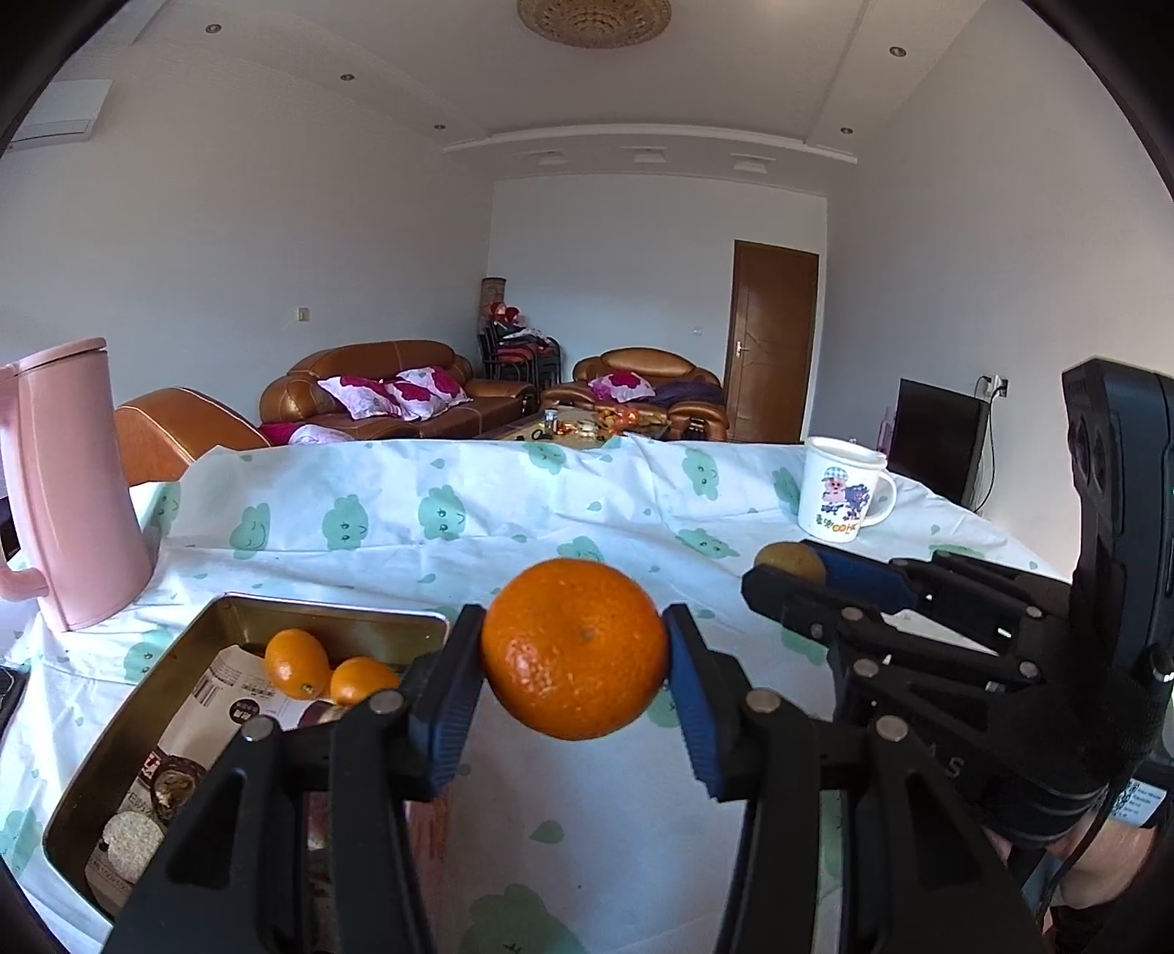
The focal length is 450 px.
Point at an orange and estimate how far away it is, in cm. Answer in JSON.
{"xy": [574, 648], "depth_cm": 9.3}
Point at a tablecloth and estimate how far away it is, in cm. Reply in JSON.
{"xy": [514, 514], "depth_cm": 42.3}
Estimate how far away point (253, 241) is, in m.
1.77
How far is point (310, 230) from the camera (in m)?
2.15
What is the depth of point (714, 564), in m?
0.35
